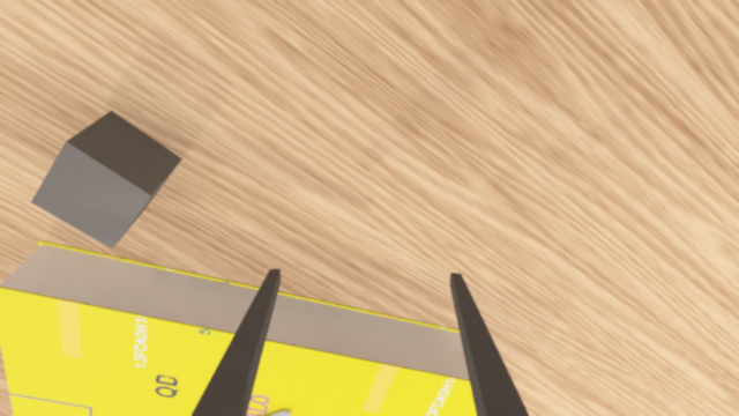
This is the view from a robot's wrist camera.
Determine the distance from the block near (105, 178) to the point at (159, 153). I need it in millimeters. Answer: 29 mm
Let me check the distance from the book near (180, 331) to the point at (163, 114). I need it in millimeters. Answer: 98 mm
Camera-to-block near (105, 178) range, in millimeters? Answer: 175 mm
